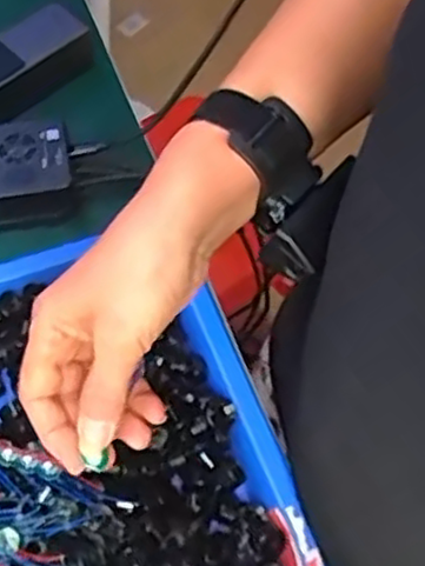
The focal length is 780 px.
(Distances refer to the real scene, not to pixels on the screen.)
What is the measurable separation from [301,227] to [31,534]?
24.5cm

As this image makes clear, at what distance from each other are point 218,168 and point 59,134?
0.900 ft

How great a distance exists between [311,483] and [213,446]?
8.0 cm

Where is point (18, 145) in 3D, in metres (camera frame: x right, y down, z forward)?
(-0.155, -0.110, 0.604)

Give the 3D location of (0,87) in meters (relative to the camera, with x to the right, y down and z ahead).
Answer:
(-0.179, -0.165, 0.636)

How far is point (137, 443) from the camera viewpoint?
0.398m

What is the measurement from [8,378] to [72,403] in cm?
14.7

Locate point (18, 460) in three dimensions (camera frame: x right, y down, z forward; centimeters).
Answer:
(-12.3, 11.2, 49.1)

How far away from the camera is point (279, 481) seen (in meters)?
0.511

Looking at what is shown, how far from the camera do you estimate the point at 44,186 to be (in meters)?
0.593

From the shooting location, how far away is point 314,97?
1.270 ft

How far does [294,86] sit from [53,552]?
301 millimetres

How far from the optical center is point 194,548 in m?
0.502

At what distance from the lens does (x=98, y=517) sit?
48.0 cm

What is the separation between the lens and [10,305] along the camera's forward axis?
563mm

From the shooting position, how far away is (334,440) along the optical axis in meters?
0.399

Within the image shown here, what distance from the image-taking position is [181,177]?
1.231ft
